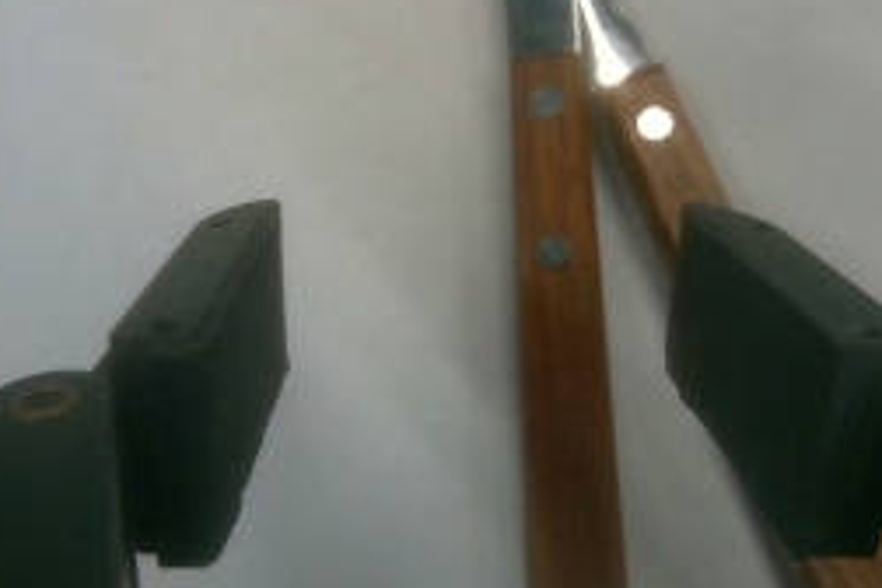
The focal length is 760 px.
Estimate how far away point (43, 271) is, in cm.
15.4
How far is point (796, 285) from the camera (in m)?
0.08
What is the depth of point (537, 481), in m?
0.13
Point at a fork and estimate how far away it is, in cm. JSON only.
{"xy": [638, 106], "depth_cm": 14.4}
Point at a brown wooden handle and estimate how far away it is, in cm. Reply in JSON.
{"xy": [572, 502], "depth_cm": 13.0}
